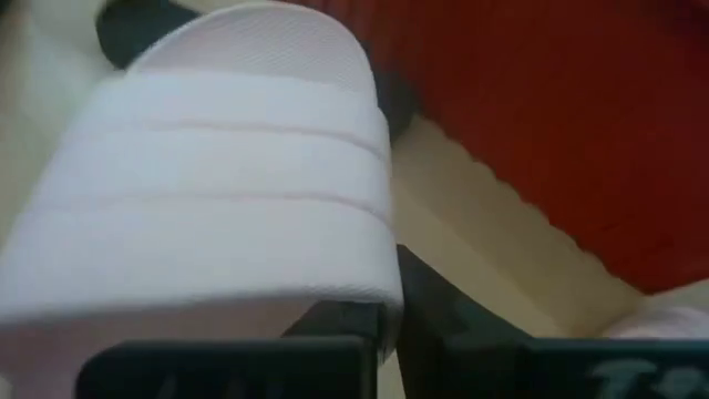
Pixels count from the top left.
Operator: How far from the camera would you say the wide strap at <222, 166> is, in centimeters?
Robot: about 8.9cm
Operator: What's the range from the camera to the surface at <573, 149>, in centimeters?
Robot: about 28.4cm
Operator: Of the surface at <198, 215> and the surface at <595, 315>, which has the smaller depth?
Robot: the surface at <198, 215>
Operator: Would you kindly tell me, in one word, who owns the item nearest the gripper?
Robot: Unknown
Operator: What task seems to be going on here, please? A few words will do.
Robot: Picking up or placing a slipper.
Operator: Please tell me the depth of the surface at <564, 88> as seen from the camera. Answer in centimeters.
Robot: about 26.1cm
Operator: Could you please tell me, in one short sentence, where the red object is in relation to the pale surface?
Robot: The red object is lying on the pale surface.
